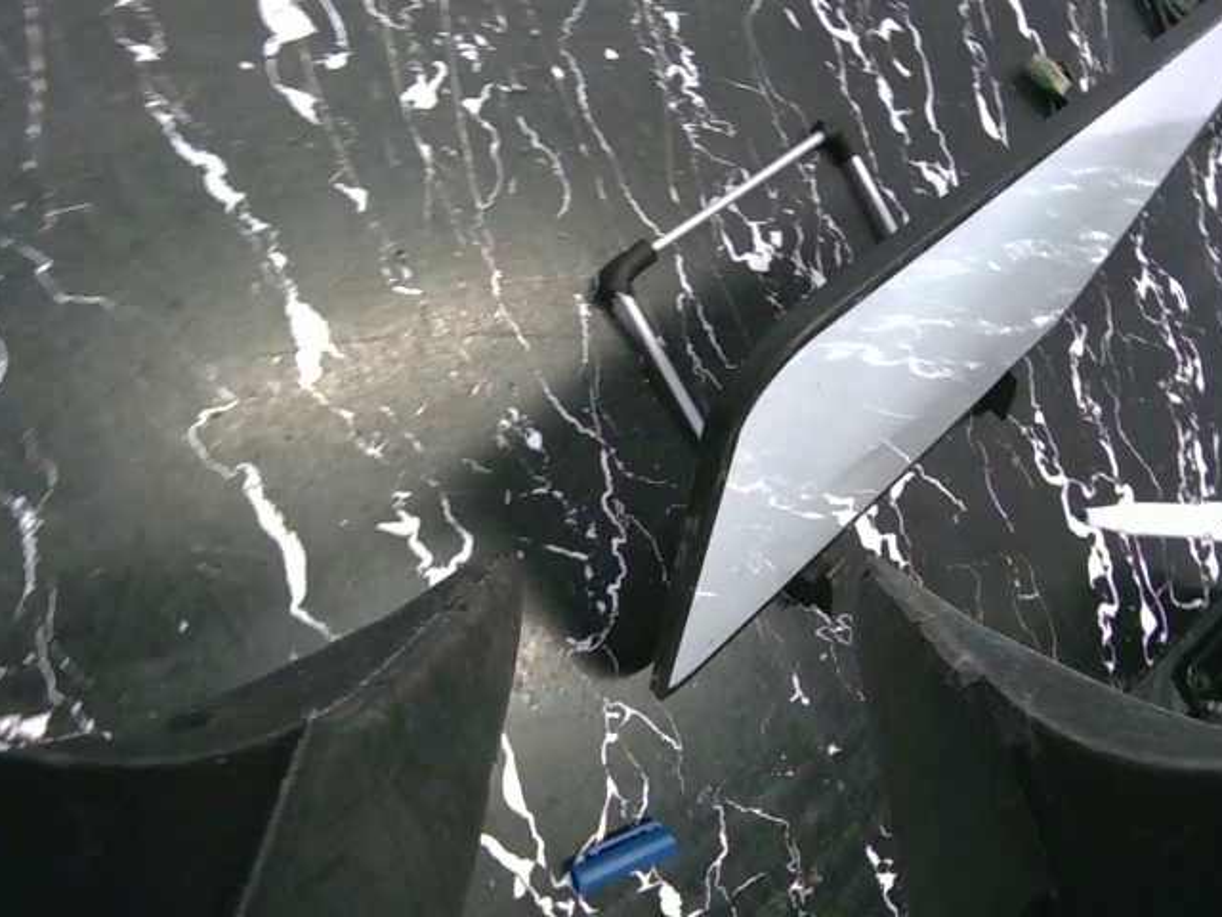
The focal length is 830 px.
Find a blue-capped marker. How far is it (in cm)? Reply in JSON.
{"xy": [640, 849], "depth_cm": 31.7}
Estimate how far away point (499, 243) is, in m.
0.31
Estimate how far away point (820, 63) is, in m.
0.39
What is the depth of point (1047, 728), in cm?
7.0
